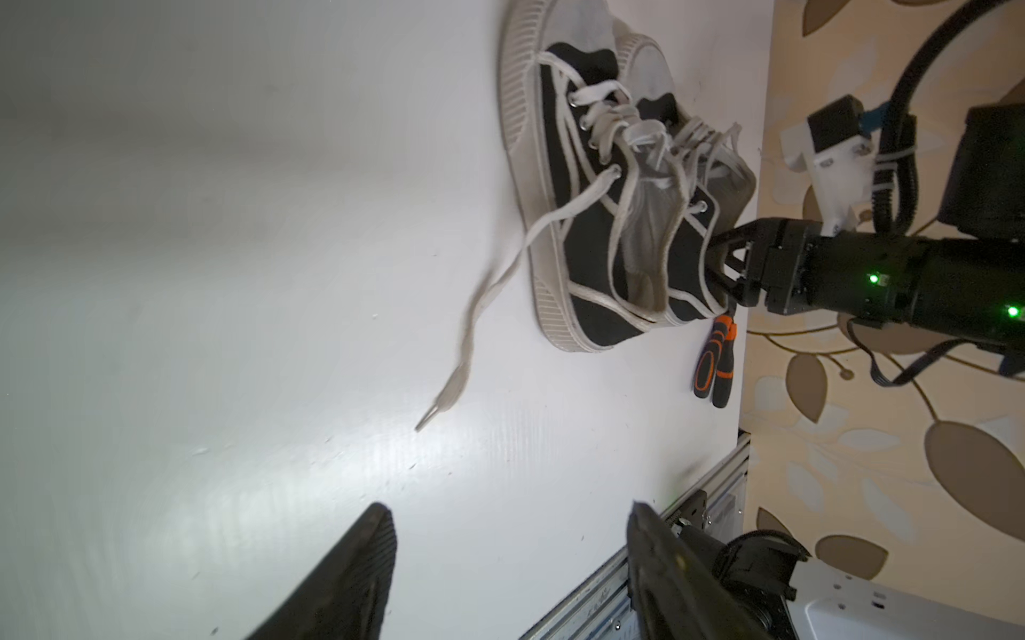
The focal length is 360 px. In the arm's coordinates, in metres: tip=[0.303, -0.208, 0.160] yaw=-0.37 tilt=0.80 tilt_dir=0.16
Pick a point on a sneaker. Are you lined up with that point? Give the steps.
Sneaker: pixel (720, 178)
Where the gripper would land if lowered vertically: (345, 397)
Error right in the picture: about 0.283 m
Error up in the picture: about 0.140 m
Picture right, in the arm's axes = (cos(yaw), sin(yaw)) = (cos(-0.37), sin(-0.37)) = (0.932, -0.362)
Picture up, in the arm's axes = (-sin(yaw), cos(yaw)) = (0.362, 0.932)
Move = error right * picture right + error up * picture up = 0.283 * (0.932, -0.362) + 0.140 * (0.362, 0.932) = (0.314, 0.028) m
Target = tip + move = (0.303, -0.208) + (0.314, 0.028) = (0.617, -0.180) m
Length of the move = sqrt(0.314^2 + 0.028^2) = 0.315 m
Lined up (within 0.02 m)? 0.315 >= 0.02, so no
